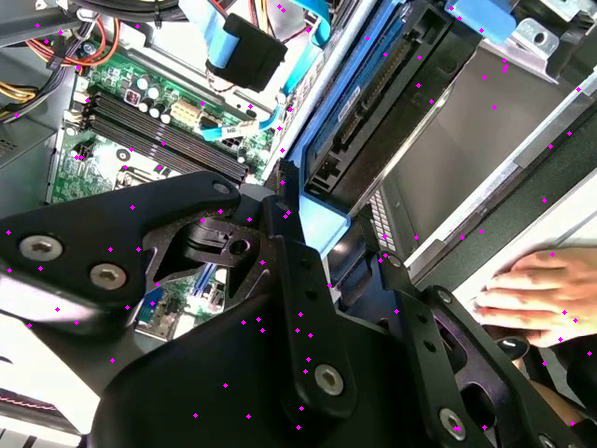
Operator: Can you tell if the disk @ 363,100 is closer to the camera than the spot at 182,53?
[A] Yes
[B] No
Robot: [A]
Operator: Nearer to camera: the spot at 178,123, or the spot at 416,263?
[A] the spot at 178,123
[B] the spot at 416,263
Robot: [B]
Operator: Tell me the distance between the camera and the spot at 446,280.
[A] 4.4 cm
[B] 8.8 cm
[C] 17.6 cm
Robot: [C]
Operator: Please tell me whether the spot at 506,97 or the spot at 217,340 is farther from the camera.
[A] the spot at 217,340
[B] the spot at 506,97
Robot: [B]
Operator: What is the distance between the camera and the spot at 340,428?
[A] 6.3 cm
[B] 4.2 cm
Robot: [A]
